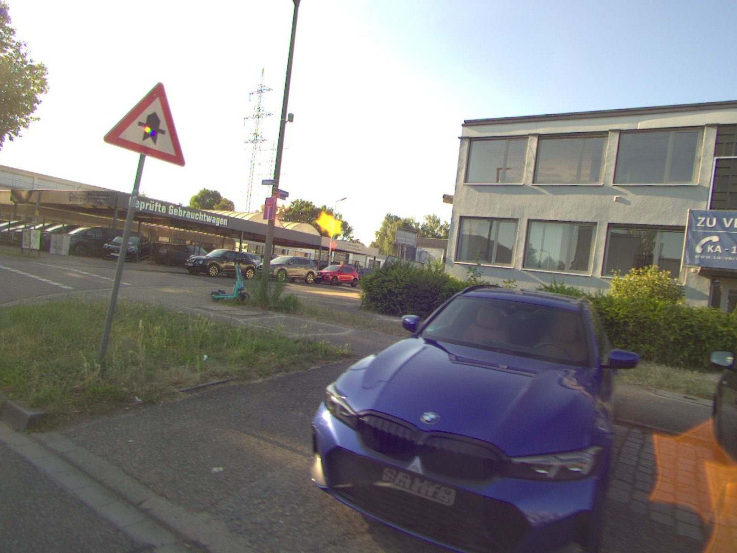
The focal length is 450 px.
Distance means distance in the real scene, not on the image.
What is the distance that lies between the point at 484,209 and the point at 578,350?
47.1ft

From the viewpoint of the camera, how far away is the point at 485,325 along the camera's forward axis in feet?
15.5

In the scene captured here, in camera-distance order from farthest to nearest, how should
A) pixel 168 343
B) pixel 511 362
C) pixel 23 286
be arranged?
pixel 23 286 → pixel 168 343 → pixel 511 362

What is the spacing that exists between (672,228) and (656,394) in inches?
403

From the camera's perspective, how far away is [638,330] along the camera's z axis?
10085 mm

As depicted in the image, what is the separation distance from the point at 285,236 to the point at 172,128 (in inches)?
1470

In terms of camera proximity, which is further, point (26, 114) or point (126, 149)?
point (26, 114)

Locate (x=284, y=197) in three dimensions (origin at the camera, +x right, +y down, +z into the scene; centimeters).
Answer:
(-235, -212, 1305)

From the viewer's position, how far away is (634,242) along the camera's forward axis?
725 inches

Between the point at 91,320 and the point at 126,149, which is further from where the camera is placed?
the point at 91,320

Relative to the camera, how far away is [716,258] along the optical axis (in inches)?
531

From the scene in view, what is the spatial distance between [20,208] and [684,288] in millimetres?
46607

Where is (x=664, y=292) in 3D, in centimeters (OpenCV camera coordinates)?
(875, 45, 1292)

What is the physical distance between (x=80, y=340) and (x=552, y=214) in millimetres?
15138

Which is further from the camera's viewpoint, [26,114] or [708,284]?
[26,114]

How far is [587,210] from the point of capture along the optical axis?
15.8 meters

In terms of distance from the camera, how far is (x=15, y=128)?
107 feet

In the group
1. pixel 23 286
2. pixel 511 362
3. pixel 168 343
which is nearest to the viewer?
pixel 511 362

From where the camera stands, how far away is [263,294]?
12.1 m

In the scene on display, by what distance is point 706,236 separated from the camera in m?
13.7

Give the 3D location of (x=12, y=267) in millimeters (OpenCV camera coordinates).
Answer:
(-12700, -293, 17096)

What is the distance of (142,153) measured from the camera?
4.83 m

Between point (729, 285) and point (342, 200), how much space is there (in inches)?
1132
